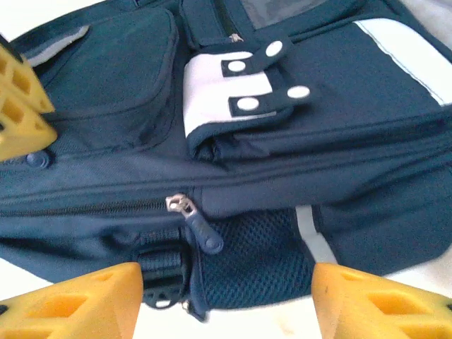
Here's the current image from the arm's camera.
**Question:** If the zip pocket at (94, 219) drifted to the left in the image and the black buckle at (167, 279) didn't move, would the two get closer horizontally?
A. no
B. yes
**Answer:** A

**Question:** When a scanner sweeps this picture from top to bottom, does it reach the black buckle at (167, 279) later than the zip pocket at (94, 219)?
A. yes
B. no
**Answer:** A

